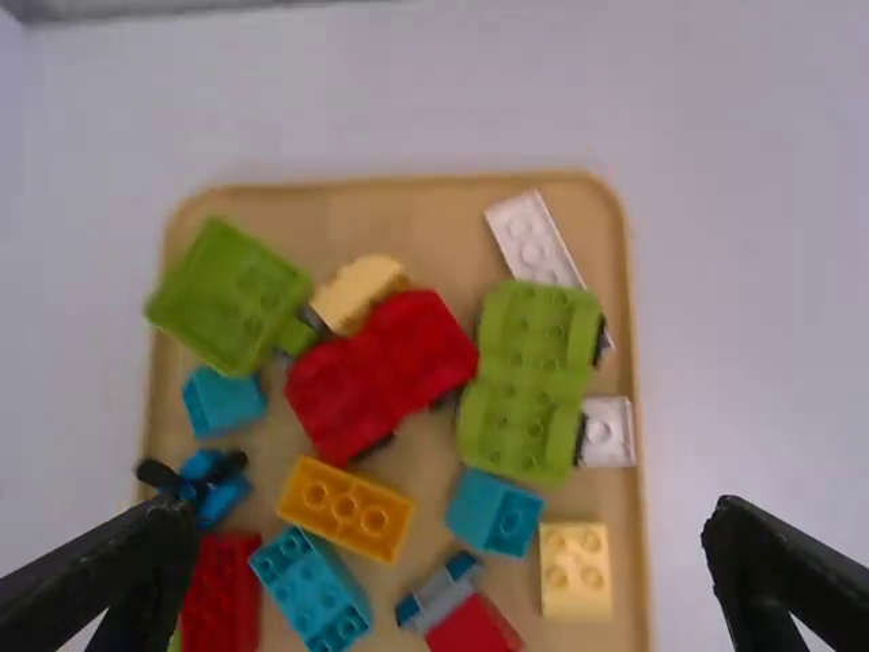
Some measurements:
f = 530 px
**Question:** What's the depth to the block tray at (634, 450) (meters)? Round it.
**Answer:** 0.27 m

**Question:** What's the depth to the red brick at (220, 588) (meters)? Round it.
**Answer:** 0.26 m

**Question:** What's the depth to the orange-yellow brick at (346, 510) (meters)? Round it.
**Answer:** 0.26 m

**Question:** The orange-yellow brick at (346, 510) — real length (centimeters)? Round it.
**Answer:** 7 cm

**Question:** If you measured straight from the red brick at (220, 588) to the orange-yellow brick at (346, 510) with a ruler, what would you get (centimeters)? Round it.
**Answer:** 8 cm

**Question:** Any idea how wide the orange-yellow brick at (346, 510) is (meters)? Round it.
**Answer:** 0.03 m

